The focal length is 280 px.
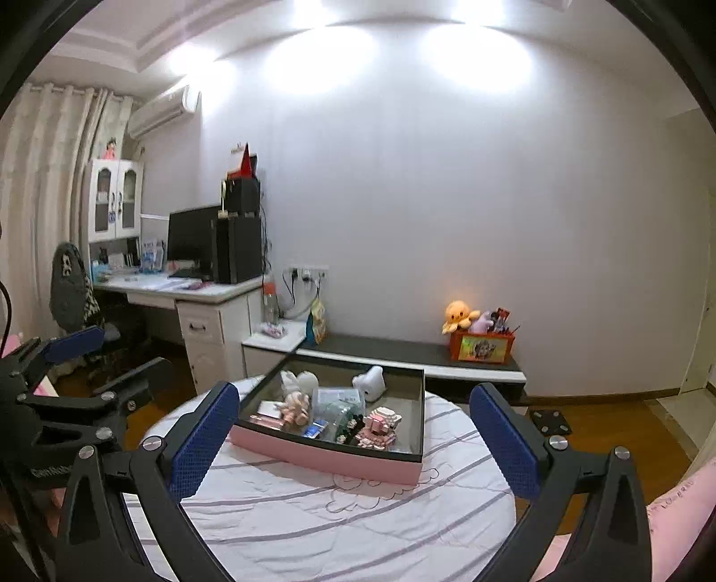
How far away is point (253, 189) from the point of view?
1.388 metres

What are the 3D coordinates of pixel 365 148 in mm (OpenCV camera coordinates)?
(74, -880, 1355)

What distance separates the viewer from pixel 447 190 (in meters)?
1.319

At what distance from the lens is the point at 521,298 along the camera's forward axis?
1357mm

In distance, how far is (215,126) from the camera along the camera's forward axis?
4.926 ft

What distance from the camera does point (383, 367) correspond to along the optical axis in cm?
51.9

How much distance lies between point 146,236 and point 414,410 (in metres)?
2.517

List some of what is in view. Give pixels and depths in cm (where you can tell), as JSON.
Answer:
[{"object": "pink block model", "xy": [381, 425], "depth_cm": 35.9}, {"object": "office chair", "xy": [76, 296]}, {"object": "striped white cloth", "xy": [349, 515], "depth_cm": 25.5}]

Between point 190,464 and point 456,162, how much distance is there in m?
1.581

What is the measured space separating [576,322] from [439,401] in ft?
4.803

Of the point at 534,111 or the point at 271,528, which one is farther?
the point at 534,111

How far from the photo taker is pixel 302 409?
0.394 meters

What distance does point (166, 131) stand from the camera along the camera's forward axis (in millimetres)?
1598

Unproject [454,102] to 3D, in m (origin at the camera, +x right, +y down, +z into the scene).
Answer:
(0.582, -1.162, 1.170)

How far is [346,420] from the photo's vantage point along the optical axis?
0.378 metres

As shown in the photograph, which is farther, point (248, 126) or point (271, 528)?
point (248, 126)

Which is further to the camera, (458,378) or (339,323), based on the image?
(339,323)

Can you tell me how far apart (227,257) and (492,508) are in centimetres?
145.8
